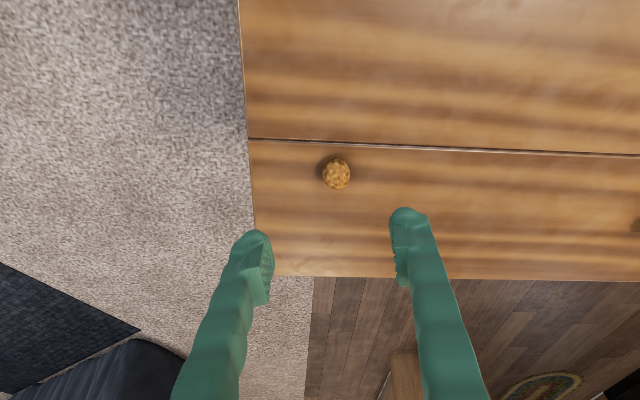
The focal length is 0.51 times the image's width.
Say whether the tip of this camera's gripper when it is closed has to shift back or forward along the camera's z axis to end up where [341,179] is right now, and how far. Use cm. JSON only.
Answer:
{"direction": "forward", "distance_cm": 17.3}

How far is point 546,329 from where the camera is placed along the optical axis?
210.4 cm

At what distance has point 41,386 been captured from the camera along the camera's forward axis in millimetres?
2295

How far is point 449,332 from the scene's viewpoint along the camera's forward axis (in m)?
0.083

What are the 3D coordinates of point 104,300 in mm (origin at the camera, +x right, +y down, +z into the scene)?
(-1139, 531, 1770)

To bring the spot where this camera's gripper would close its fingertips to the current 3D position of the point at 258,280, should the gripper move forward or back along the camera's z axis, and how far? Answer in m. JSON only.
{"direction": "back", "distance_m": 0.033}

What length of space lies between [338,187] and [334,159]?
0.029m

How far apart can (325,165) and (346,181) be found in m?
0.028

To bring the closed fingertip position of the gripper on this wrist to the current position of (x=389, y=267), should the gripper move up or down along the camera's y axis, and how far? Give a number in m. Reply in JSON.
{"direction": "down", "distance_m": 0.075}

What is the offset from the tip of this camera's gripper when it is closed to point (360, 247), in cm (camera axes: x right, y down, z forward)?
(4.9, 4.2, 27.8)

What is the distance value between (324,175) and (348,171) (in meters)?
0.025

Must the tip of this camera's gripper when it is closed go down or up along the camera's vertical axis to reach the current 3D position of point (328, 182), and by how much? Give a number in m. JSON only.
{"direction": "up", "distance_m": 0.040}

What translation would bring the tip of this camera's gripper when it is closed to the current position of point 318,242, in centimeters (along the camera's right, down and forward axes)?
(-0.7, 3.4, 27.0)

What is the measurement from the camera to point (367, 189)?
387 millimetres

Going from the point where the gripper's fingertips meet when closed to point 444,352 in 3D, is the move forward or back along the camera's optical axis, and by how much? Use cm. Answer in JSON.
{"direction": "back", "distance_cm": 9.5}

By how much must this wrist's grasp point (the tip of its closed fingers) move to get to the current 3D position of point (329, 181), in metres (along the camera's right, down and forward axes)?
(0.004, -0.041, 0.175)

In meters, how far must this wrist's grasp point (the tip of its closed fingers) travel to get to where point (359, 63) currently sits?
0.191

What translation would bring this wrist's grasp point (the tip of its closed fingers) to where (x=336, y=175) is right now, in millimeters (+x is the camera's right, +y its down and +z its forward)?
(11, -47, 169)

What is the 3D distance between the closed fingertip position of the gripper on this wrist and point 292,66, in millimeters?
189

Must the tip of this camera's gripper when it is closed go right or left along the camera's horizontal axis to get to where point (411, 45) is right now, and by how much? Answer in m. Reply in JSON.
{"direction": "right", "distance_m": 0.073}
